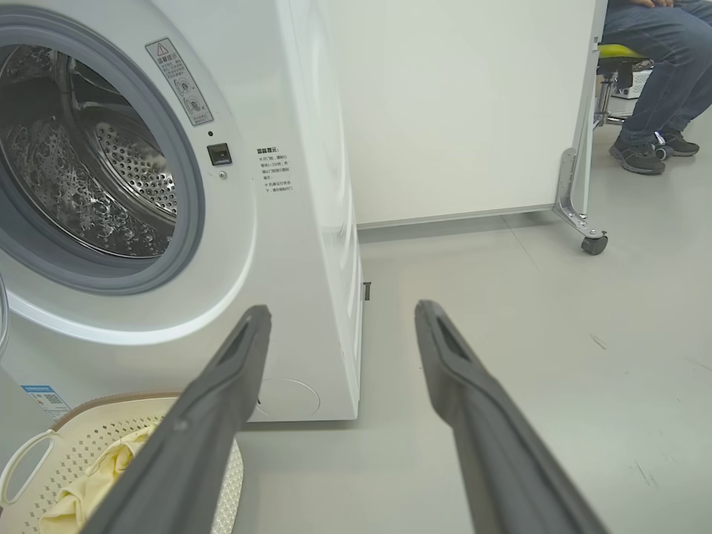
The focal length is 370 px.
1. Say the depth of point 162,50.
12.8 inches
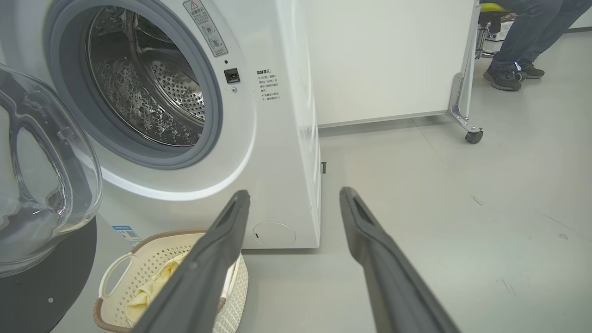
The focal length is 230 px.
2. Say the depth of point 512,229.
21.6 inches
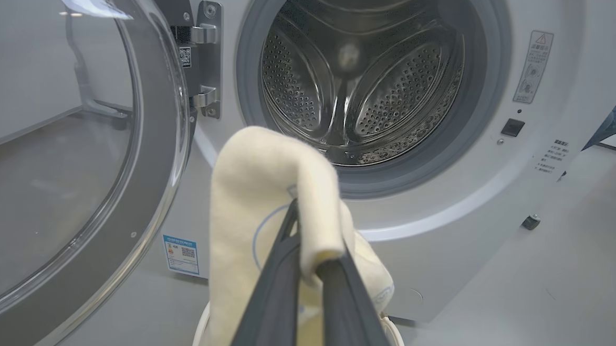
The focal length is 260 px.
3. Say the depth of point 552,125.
11.8 inches
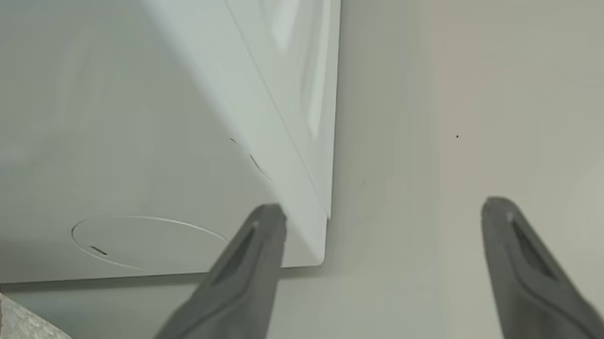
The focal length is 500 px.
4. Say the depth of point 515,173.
15.9 inches
